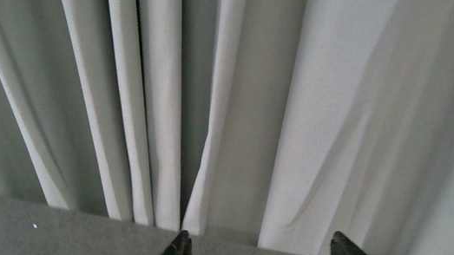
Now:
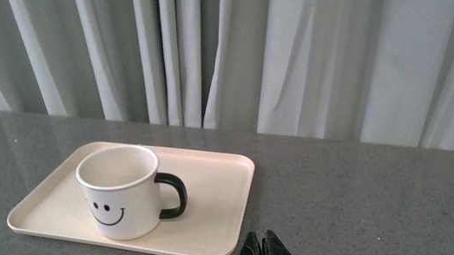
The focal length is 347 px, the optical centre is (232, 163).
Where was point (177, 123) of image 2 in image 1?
[145, 222]
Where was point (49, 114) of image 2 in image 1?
out of view
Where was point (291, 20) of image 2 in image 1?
[329, 119]
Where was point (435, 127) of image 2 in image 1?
out of view
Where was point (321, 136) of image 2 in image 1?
out of view
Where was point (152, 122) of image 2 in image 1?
[111, 216]
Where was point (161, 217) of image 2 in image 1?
out of view
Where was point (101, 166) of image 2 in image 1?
out of view
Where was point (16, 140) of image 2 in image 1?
out of view
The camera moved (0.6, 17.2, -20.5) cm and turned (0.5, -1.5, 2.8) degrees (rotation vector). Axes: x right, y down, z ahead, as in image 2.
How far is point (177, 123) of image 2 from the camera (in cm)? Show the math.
In image 1: (145, 222)
Lens distortion: small
With the camera's turn undone = (145, 222) rotated by (-0.5, 1.5, -2.8) degrees = (158, 229)
Disparity in y = 229 - 123 = 106 px
Pixels from centre = 229 - 163 = 66 px
Depth = (focal length · move down - pixels from centre · move ahead) / disparity = (347 · 17.2 - 66 · (-20.5)) / 106 = (5968.4 - (-1353)) / 106 = 7321.4 / 106 = 69.1 cm
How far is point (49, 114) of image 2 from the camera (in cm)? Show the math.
In image 1: out of view, so can't triangulate
Depth by eye ≈ 74.6 cm
